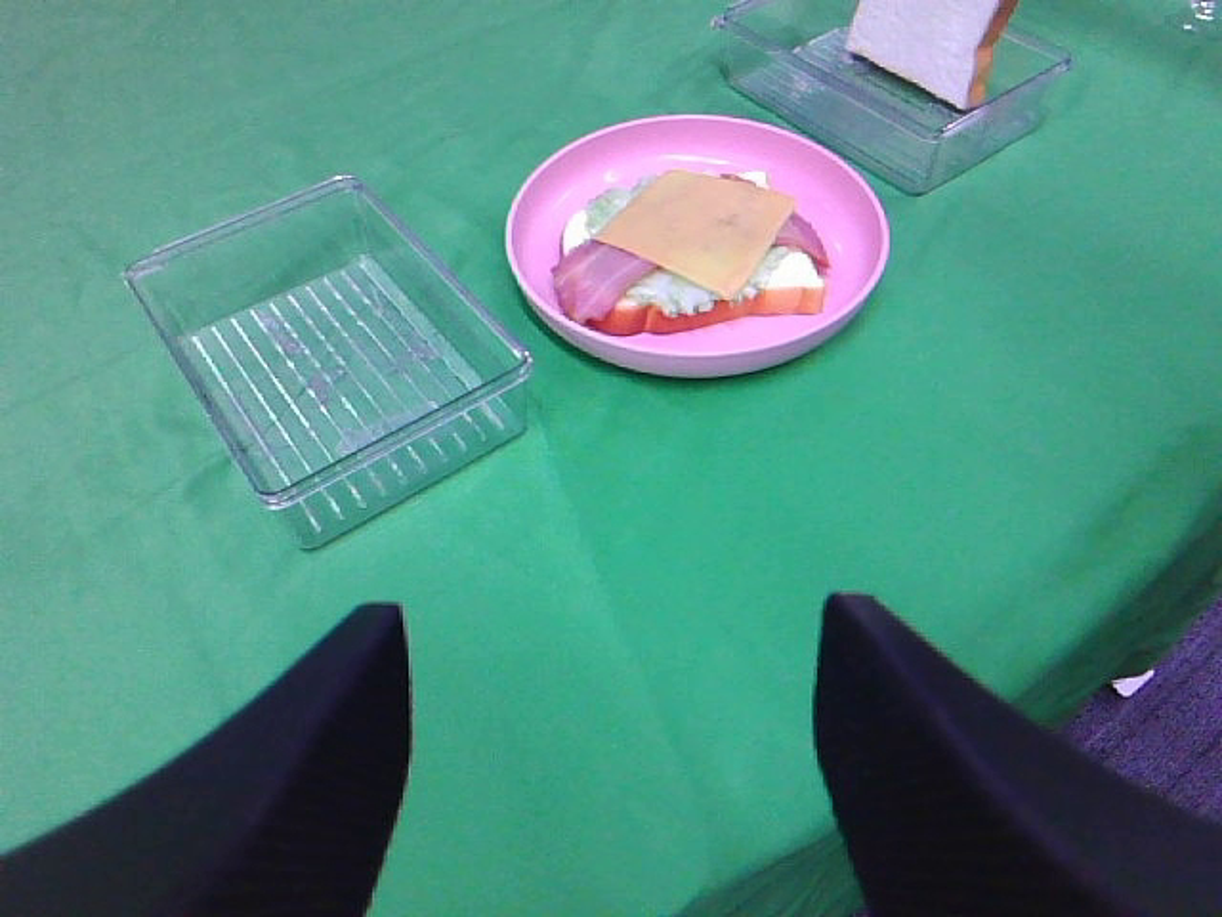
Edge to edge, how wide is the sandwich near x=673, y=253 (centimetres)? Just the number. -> 14.6
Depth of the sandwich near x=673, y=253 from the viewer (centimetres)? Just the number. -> 50.4
